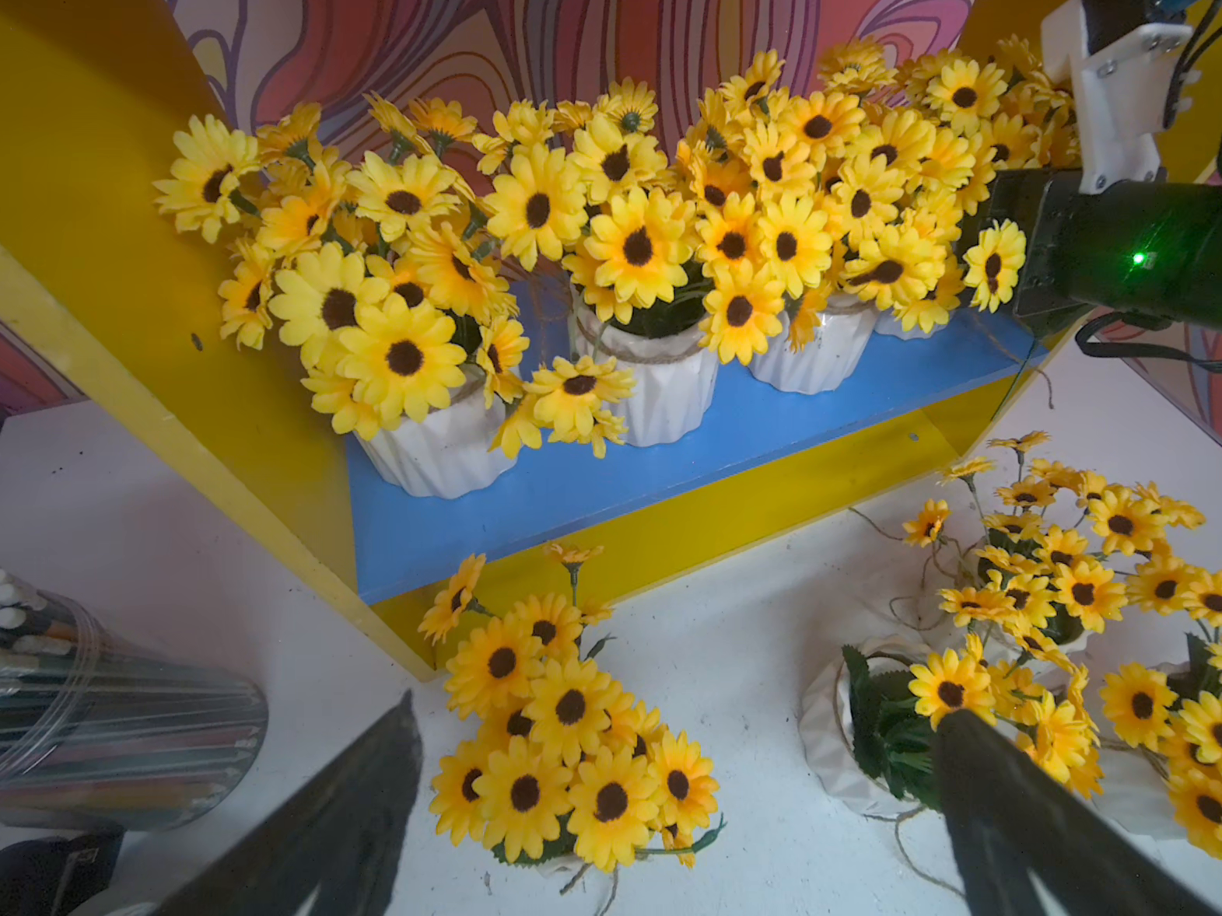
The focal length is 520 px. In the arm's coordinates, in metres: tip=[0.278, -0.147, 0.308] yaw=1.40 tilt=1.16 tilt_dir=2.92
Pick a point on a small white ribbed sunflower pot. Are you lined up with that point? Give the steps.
Small white ribbed sunflower pot: at (849, 784)
Going straight down, the gripper lands at: (636, 822)
Gap right in the picture ~ 0.135 m
Gap up in the picture ~ 0.028 m
Picture right, in the arm's axes = (cos(yaw), sin(yaw)) = (cos(1.40), sin(1.40)) = (0.170, 0.985)
Picture up, in the arm's axes = (-sin(yaw), cos(yaw)) = (-0.985, 0.170)
Move = gap right * picture right + gap up * picture up = 0.135 * (0.170, 0.985) + 0.028 * (-0.985, 0.170) = (-0.005, 0.138) m
Goal = tip + move = (0.278, -0.147) + (-0.005, 0.138) = (0.273, -0.009) m
Length of the move = sqrt((-0.005)**2 + 0.138**2) = 0.138 m
Lined up (within 0.02 m)? 0.138 >= 0.02, so no
